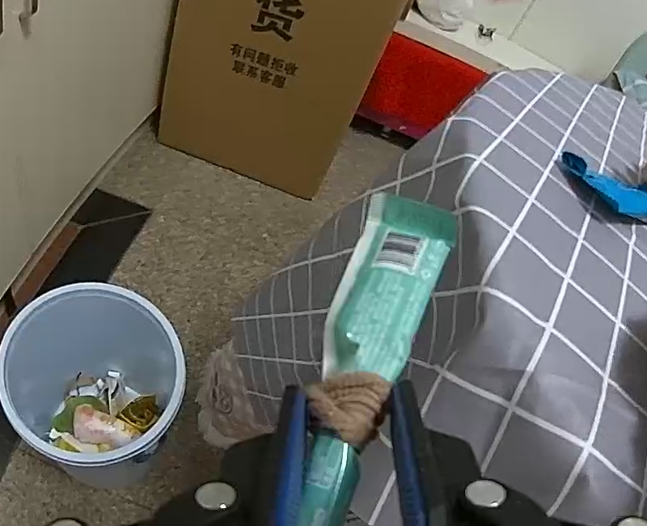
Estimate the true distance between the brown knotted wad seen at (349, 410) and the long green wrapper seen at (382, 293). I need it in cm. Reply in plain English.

3.8 centimeters

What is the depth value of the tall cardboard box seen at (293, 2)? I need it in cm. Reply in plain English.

88.2 centimeters, roughly.

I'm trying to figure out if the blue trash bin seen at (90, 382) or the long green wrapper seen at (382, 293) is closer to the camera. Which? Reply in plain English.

Looks like the long green wrapper.

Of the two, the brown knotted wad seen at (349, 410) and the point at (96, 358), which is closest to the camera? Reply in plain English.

The brown knotted wad seen at (349, 410) is nearer the lens.

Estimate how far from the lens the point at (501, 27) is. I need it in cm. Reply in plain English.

145.2 centimeters, roughly.

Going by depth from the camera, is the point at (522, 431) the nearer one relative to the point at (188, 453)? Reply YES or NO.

YES

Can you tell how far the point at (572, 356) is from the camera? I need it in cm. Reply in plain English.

17.5 centimeters, roughly.

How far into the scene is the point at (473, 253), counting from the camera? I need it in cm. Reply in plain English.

Estimated at 20.3 centimeters.

